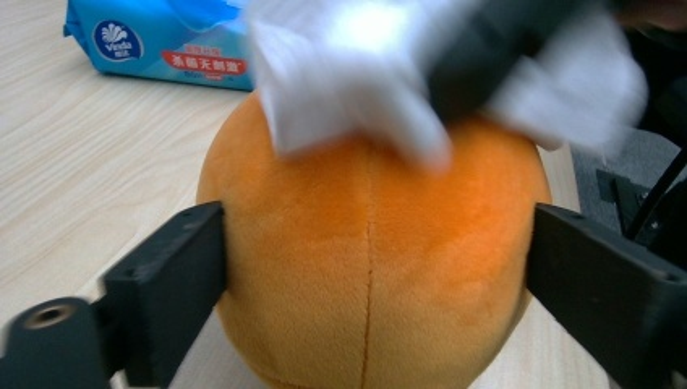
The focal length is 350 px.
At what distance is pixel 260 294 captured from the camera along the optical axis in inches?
2.95

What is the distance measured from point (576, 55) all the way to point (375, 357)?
85 mm

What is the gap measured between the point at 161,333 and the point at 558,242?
83mm

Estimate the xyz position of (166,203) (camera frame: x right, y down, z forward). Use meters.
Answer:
(-0.098, 0.005, 0.194)

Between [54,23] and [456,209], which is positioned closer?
[456,209]

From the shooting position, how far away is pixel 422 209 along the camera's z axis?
69 millimetres

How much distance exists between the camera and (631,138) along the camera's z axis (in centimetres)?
144.6

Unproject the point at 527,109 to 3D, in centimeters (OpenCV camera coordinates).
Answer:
(4.3, -2.0, 8.3)

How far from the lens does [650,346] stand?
6.1cm

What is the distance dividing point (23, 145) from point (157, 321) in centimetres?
23.2

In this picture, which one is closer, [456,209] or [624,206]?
[456,209]

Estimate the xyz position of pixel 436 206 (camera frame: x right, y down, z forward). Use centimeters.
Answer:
(1.8, 0.2, 7.0)

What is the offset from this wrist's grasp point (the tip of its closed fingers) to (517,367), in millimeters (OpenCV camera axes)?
(65, 66, 36)

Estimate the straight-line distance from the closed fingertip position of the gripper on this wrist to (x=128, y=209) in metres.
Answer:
0.145

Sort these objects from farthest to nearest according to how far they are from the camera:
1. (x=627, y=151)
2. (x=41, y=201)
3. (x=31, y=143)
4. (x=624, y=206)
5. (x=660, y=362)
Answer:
1. (x=627, y=151)
2. (x=624, y=206)
3. (x=31, y=143)
4. (x=41, y=201)
5. (x=660, y=362)

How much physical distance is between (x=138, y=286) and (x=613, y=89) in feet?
0.369

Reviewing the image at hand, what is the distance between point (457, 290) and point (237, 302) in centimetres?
4.8

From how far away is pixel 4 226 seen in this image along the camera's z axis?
0.573 feet

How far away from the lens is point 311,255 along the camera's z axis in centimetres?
7.1

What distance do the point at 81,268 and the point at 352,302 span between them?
0.157 meters

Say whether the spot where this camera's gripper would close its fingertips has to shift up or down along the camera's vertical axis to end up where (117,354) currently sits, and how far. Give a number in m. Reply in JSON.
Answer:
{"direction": "down", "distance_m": 0.019}

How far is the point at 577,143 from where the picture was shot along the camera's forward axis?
0.293 feet

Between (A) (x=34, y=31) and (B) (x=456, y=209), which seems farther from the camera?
(A) (x=34, y=31)

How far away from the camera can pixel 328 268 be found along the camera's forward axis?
2.73 inches

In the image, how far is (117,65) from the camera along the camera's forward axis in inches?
10.20

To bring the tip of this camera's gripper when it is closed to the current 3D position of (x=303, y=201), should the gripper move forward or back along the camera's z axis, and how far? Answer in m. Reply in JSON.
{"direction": "back", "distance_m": 0.042}

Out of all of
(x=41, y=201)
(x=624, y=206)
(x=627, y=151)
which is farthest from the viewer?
(x=627, y=151)
